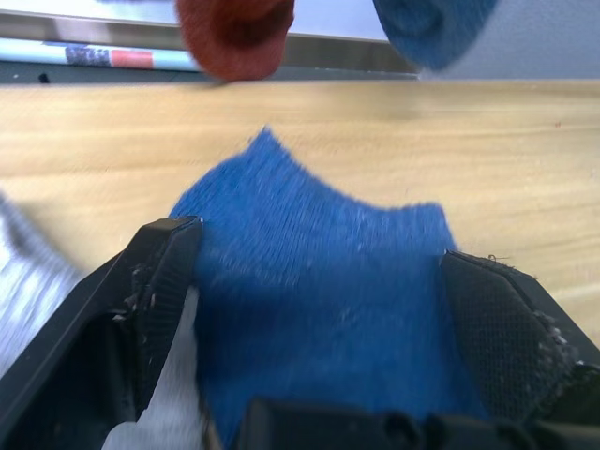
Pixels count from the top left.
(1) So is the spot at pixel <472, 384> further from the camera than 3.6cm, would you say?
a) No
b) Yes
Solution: b
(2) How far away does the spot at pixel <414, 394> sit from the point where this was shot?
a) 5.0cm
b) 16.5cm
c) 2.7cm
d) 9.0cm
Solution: d
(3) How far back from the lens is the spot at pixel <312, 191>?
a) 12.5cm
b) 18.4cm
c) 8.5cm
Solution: a
